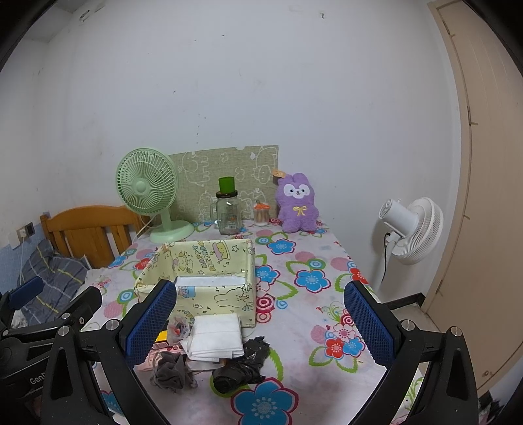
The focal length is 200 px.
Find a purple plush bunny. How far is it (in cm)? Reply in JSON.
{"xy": [297, 204], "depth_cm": 64.7}
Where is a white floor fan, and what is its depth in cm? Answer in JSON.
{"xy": [412, 229], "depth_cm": 60.8}
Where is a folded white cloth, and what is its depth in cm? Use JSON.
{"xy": [217, 338], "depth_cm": 22.4}
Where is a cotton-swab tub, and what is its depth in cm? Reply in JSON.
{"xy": [261, 214], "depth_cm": 70.3}
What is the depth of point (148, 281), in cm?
30.8
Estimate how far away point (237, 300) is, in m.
0.279
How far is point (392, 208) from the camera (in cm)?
61.9
